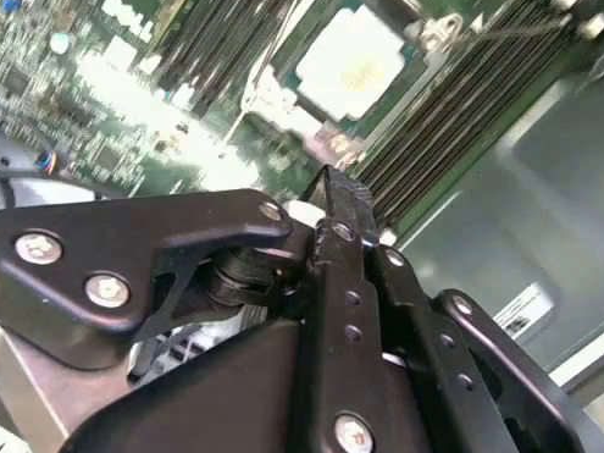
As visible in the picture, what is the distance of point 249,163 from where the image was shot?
0.906 feet

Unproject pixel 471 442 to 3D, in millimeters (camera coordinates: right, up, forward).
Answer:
(25, -32, 72)

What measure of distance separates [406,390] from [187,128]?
0.700 ft

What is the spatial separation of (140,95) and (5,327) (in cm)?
21.2

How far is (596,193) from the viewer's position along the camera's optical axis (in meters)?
0.193

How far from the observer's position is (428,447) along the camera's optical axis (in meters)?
0.077

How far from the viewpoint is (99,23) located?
242 mm

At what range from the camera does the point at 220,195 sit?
0.361 ft

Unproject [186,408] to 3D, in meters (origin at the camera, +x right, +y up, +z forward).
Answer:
(-0.015, -0.024, 0.064)

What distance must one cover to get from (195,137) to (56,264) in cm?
20.8

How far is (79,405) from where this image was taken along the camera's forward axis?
65mm

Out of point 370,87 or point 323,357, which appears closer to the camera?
point 323,357

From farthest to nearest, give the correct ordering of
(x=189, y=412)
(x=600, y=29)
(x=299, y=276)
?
(x=600, y=29) > (x=299, y=276) > (x=189, y=412)

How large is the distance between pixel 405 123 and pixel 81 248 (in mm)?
219

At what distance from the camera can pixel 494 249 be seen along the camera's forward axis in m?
0.224

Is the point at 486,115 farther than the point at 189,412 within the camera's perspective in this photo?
Yes

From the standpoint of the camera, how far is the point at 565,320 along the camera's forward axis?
0.166 metres

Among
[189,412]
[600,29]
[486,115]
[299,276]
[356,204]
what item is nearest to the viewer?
[189,412]

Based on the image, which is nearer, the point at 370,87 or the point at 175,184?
the point at 370,87

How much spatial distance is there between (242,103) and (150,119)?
2.02 inches

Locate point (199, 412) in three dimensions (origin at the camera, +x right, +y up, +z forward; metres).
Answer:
(-0.014, -0.025, 0.065)

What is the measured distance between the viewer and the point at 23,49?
0.246m
